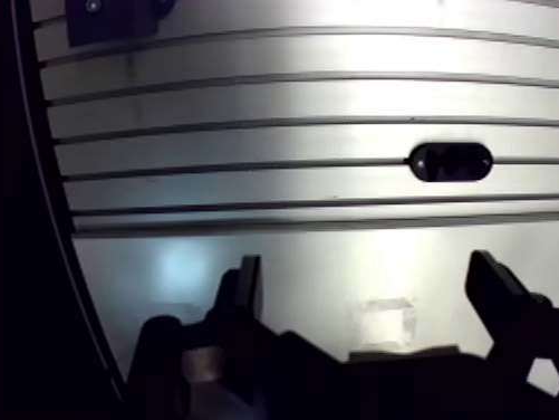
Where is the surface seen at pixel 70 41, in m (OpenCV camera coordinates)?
(-0.207, -0.166, 0.364)

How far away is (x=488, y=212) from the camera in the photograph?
503mm

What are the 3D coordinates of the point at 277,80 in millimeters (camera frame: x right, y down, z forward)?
(-3, -139, 449)

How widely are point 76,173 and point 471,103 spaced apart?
485 millimetres

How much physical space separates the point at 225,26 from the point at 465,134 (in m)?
0.296

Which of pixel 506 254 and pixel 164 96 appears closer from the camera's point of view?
pixel 164 96

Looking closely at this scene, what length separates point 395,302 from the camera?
1.819ft

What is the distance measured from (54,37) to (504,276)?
19.93 inches

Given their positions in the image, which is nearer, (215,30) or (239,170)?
(215,30)

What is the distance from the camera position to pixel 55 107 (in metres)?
0.464

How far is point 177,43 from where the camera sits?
17.07 inches

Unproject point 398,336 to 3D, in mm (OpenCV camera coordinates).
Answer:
(170, 181, 578)

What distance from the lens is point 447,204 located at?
1.640 feet

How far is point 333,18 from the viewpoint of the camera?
41.3 cm

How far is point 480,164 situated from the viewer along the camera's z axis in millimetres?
458

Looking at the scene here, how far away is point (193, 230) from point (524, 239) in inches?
17.09

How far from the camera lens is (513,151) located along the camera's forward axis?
18.25 inches

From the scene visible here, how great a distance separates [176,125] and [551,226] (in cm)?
49.8

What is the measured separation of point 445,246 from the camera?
1.687ft

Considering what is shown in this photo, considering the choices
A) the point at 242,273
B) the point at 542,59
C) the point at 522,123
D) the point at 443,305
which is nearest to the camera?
the point at 242,273

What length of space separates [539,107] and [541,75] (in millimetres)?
40

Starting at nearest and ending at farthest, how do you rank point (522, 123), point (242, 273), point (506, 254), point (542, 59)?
point (242, 273) → point (542, 59) → point (522, 123) → point (506, 254)

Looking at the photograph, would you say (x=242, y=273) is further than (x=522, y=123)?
No
